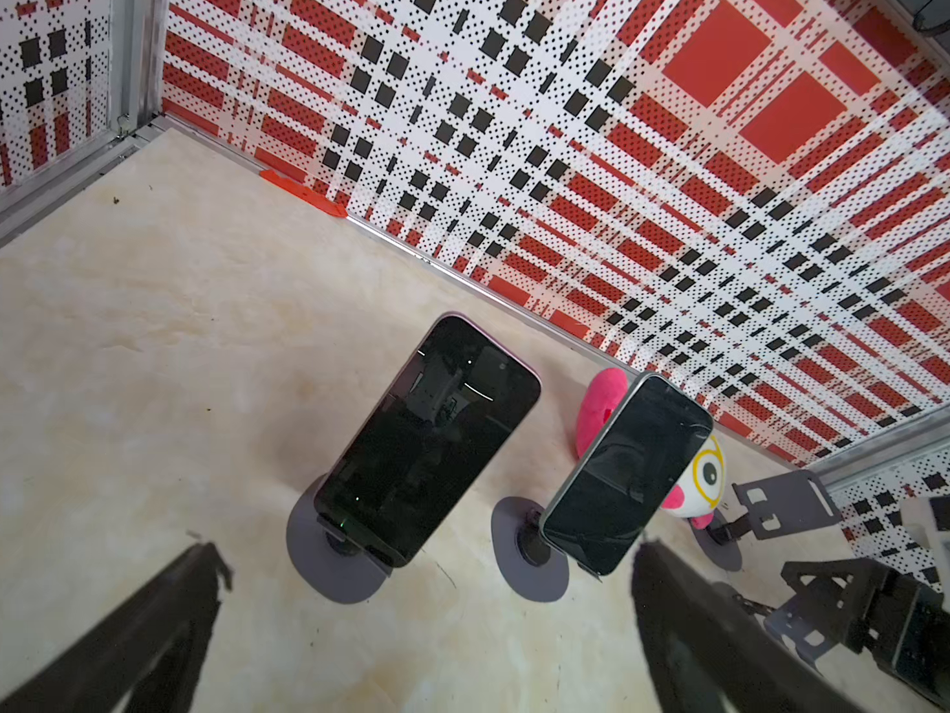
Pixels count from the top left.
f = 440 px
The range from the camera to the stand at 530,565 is 38.6 centimeters.
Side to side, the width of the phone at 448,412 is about 7.0 centimeters.
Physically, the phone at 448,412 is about 14.6 centimeters in length.
